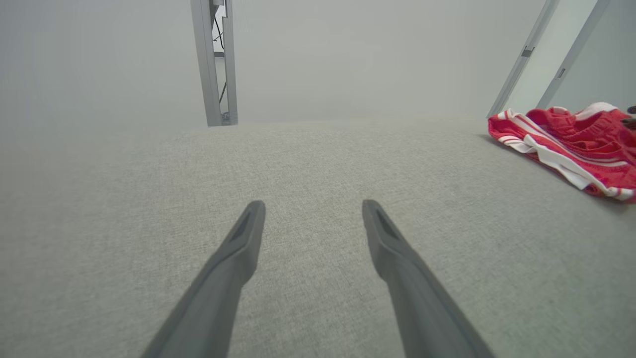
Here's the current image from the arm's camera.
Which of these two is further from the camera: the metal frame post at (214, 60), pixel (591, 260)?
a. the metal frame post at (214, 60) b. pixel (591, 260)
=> a
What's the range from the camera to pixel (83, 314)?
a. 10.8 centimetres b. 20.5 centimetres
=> a
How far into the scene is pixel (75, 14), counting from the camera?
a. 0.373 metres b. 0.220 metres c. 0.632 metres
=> a
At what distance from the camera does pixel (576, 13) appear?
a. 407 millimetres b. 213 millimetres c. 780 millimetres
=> c
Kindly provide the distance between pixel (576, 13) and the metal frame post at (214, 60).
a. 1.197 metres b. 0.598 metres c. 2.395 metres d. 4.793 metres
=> a
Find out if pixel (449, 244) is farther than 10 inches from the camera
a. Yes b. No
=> b
